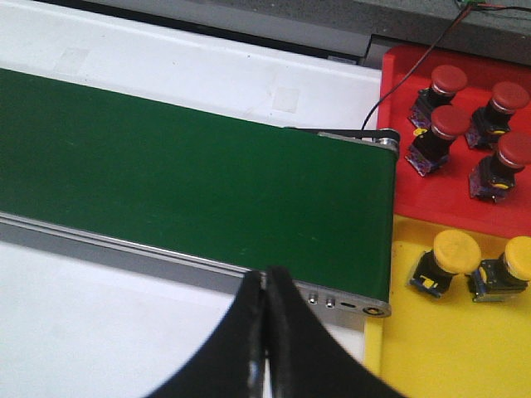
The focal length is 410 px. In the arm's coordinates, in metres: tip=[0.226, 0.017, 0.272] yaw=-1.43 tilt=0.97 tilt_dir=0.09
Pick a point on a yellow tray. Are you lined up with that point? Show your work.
Yellow tray: pixel (452, 346)
Spot straight below the gripper: below the image
Error right in the image ≈ 0.175 m
Error up in the image ≈ 0.052 m
Image right, in the arm's axes = (cos(yaw), sin(yaw)) = (cos(-1.43), sin(-1.43)) = (0.140, -0.990)
Image up, in the arm's axes = (-sin(yaw), cos(yaw)) = (0.990, 0.140)
Move = error right * image right + error up * image up = 0.175 * (0.140, -0.990) + 0.052 * (0.990, 0.140) = (0.076, -0.166) m
New position = tip + move = (0.226, 0.017) + (0.076, -0.166) = (0.302, -0.149) m
Length of the move = sqrt(0.076^2 + (-0.166)^2) = 0.183 m
Lined up (within 0.02 m)? 0.183 >= 0.02, so no
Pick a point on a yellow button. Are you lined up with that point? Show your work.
Yellow button: pixel (456, 250)
Spot straight below the gripper: below the image
Error right in the image ≈ 0.160 m
Error up in the image ≈ 0.106 m
Image right, in the arm's axes = (cos(yaw), sin(yaw)) = (cos(-1.43), sin(-1.43)) = (0.140, -0.990)
Image up, in the arm's axes = (-sin(yaw), cos(yaw)) = (0.990, 0.140)
Move = error right * image right + error up * image up = 0.160 * (0.140, -0.990) + 0.106 * (0.990, 0.140) = (0.127, -0.144) m
New position = tip + move = (0.226, 0.017) + (0.127, -0.144) = (0.353, -0.127) m
Length of the move = sqrt(0.127^2 + (-0.144)^2) = 0.192 m
Lined up (within 0.02 m)? 0.192 >= 0.02, so no
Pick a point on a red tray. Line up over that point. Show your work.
Red tray: pixel (437, 198)
Spot straight below the gripper: below the image
Error right in the image ≈ 0.198 m
Error up in the image ≈ 0.203 m
Image right, in the arm's axes = (cos(yaw), sin(yaw)) = (cos(-1.43), sin(-1.43)) = (0.140, -0.990)
Image up, in the arm's axes = (-sin(yaw), cos(yaw)) = (0.990, 0.140)
Move = error right * image right + error up * image up = 0.198 * (0.140, -0.990) + 0.203 * (0.990, 0.140) = (0.229, -0.168) m
New position = tip + move = (0.226, 0.017) + (0.229, -0.168) = (0.455, -0.151) m
Length of the move = sqrt(0.229^2 + (-0.168)^2) = 0.284 m
Already lined up (within 0.02 m)? 0.284 >= 0.02, so no
